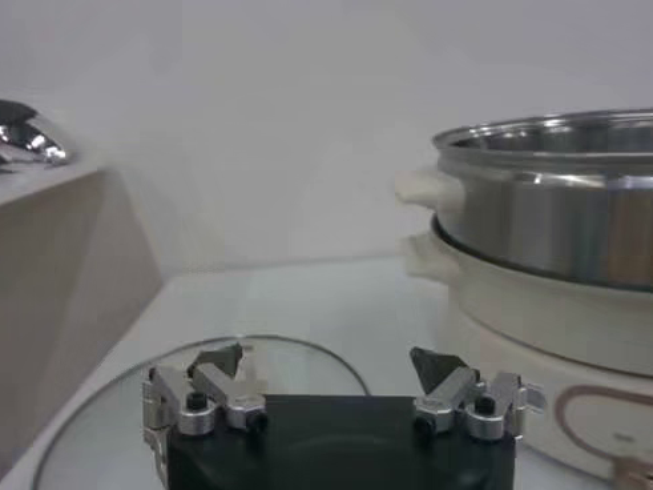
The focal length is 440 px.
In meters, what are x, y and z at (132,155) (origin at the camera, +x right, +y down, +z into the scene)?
(-0.313, -0.144, 0.692)

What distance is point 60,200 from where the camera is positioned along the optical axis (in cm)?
71.4

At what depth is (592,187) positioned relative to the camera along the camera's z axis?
239mm

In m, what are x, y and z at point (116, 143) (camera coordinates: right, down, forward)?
(-0.337, -0.162, 0.686)

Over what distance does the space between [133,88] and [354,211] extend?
0.393 m

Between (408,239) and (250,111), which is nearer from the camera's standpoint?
(408,239)

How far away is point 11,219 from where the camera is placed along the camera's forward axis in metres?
0.723

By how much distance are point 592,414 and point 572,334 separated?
0.181 ft

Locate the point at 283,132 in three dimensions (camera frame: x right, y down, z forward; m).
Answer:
(-0.067, -0.175, 0.681)

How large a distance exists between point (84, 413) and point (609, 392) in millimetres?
438

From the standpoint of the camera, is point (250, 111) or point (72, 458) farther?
point (250, 111)

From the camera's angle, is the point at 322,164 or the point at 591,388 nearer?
the point at 591,388

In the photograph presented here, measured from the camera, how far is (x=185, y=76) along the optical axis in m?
0.657

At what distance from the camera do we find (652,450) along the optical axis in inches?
10.41

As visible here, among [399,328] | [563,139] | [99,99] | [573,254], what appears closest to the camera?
[573,254]

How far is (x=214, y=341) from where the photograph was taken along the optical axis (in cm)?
51.9

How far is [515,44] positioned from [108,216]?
69.1cm

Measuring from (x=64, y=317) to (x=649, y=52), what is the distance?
1.033m

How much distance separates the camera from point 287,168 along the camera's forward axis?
0.698m

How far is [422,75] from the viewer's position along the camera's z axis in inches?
25.79

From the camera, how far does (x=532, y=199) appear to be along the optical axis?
26.2 centimetres

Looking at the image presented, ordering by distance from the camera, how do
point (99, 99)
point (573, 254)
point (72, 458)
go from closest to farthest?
point (573, 254) < point (72, 458) < point (99, 99)

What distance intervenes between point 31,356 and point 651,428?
940 mm
